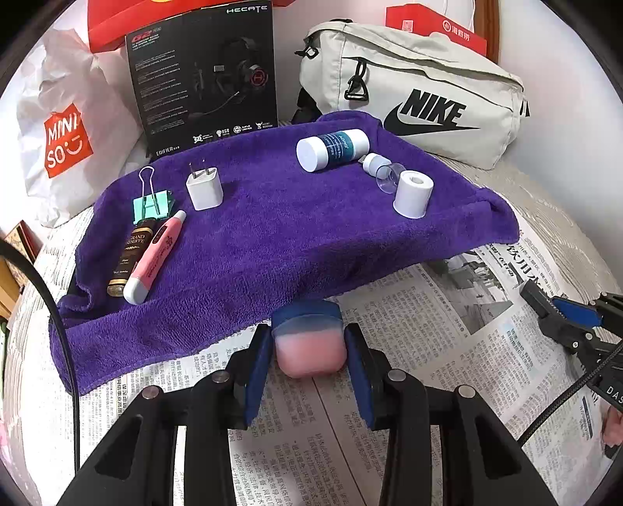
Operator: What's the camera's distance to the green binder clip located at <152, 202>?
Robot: ~0.185 m
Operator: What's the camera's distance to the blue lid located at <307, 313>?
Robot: ~0.113 m
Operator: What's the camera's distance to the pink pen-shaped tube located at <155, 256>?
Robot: ~0.144 m
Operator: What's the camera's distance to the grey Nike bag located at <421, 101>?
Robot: ~0.232 m
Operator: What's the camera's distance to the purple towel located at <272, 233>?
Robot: ~0.172 m
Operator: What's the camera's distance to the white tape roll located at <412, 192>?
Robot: ~0.167 m
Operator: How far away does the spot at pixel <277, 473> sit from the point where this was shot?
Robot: ~0.079 m
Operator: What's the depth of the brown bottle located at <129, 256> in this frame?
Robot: ~0.149 m
